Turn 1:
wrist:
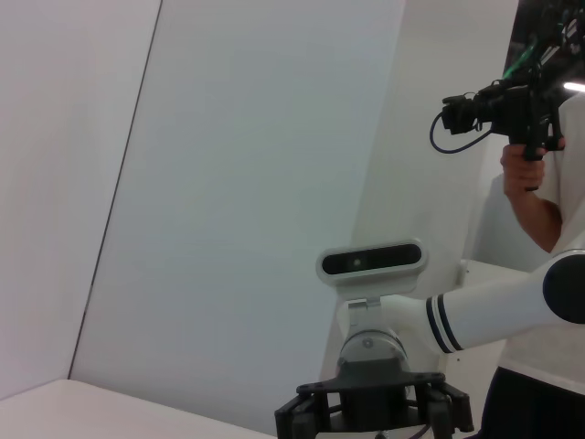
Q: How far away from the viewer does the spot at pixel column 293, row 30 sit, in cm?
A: 88.7 centimetres
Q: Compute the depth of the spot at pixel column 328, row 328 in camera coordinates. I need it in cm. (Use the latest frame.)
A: 83.3 centimetres
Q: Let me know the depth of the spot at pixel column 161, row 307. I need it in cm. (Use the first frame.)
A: 83.7 centimetres
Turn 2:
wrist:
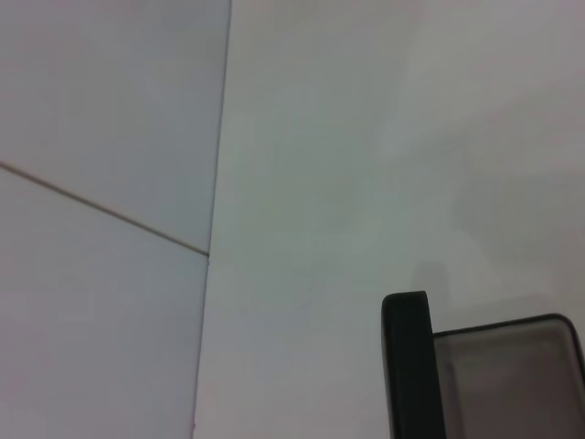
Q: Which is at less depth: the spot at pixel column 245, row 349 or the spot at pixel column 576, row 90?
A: the spot at pixel column 576, row 90
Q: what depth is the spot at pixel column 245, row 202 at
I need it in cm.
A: 47.4 centimetres
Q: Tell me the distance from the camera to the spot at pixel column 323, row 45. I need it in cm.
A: 46.9 centimetres
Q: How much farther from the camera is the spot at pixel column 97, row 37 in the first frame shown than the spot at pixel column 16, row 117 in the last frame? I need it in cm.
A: 37.3 centimetres
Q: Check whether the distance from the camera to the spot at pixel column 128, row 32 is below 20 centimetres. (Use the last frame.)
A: no
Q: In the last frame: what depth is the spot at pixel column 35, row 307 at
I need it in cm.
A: 34.5 centimetres
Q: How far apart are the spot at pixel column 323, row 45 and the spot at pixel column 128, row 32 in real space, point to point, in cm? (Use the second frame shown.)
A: 16.1 centimetres
